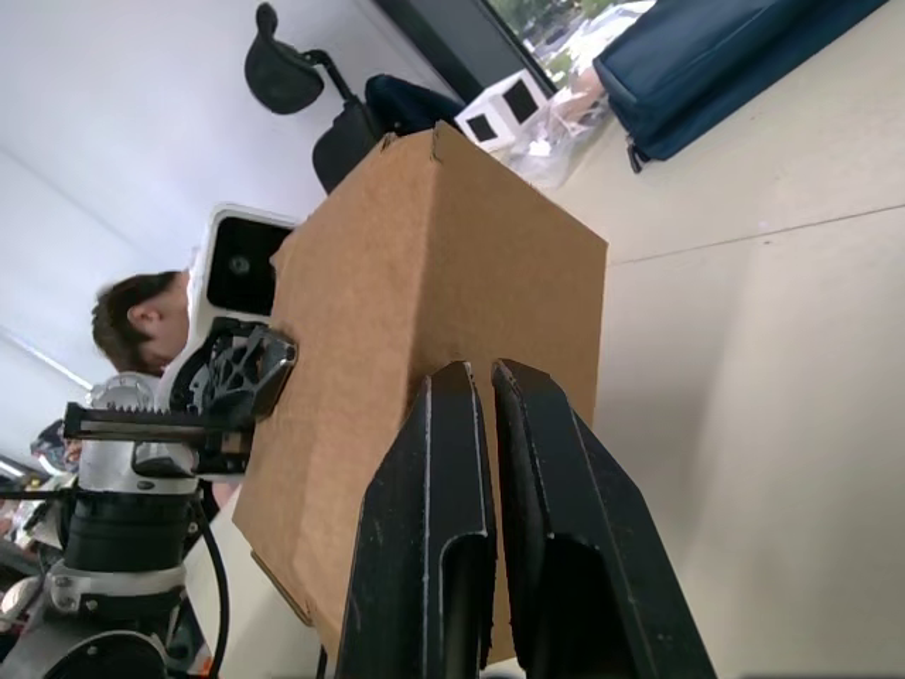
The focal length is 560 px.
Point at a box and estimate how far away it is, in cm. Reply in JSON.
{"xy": [423, 285], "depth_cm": 10.7}
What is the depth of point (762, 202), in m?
0.298
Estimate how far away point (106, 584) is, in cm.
25.4
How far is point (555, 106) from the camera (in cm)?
55.7
